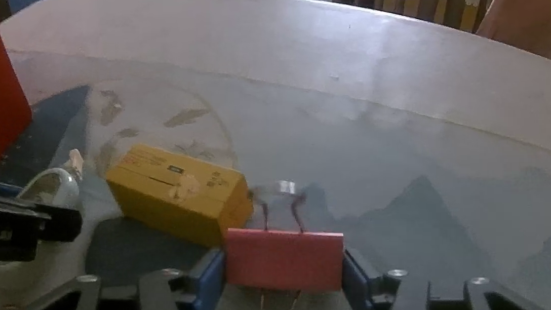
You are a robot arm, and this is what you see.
At what distance from the camera does the box @ (190,198) appear (inches)? Round it. Reply in plain English. -> From the viewpoint of this photo, the box @ (190,198) is 7 inches away.
the box @ (190,198) broader than 1 inch
Yes or no? -> yes
